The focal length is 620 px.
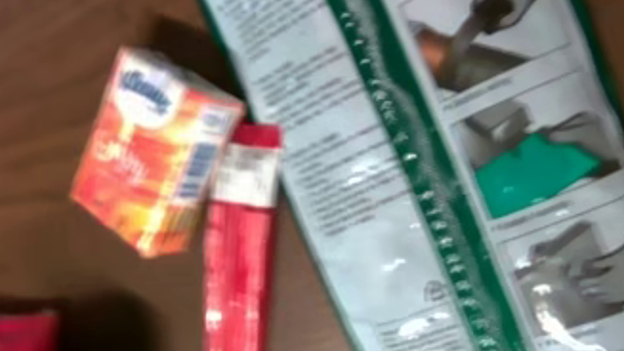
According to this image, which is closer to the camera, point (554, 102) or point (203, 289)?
point (554, 102)

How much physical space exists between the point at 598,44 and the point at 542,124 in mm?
36

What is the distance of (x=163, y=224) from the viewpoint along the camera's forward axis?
25.9 centimetres

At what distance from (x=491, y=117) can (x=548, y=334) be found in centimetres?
8.4

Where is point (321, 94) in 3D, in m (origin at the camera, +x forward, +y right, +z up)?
(0.247, 0.004, 0.031)

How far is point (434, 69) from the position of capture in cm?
22.9

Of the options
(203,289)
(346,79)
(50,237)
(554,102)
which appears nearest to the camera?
(554,102)

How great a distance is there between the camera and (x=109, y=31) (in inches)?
11.58

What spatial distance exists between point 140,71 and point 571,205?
174 millimetres

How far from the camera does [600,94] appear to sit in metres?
0.215

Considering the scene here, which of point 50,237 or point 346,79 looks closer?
point 346,79

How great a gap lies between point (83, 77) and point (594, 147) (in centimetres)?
22.8

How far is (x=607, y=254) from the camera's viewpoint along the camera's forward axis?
21.3 centimetres

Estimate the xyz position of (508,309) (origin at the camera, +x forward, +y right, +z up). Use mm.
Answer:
(228, 75, -51)

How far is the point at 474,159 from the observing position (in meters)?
0.227

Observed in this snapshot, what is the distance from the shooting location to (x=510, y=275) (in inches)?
8.90

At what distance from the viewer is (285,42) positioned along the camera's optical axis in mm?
252

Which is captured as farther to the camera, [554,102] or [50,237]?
[50,237]

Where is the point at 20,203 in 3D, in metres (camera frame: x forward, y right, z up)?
(0.324, -0.149, -0.015)

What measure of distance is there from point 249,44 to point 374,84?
0.058m

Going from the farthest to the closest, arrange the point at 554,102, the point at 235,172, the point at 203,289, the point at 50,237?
the point at 50,237
the point at 203,289
the point at 235,172
the point at 554,102

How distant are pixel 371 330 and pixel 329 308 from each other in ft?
0.085

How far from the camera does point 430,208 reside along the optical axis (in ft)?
0.774
